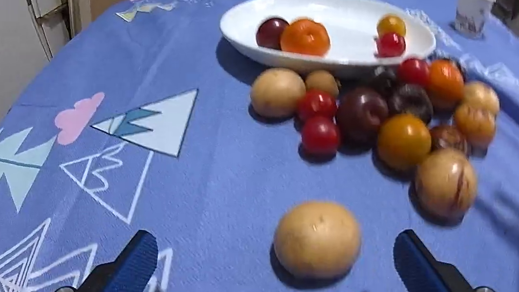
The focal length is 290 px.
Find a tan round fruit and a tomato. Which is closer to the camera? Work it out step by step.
Tan round fruit: pixel (317, 237), depth ~ 13.1 cm
Tomato: pixel (320, 136), depth ~ 19.4 cm
Depths: 13.1 < 19.4
Answer: tan round fruit
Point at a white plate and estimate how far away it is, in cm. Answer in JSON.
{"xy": [349, 17], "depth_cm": 39.1}
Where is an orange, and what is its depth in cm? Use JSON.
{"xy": [306, 37], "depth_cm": 25.1}
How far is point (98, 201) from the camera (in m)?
0.181
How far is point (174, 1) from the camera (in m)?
0.521
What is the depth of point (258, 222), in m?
0.171
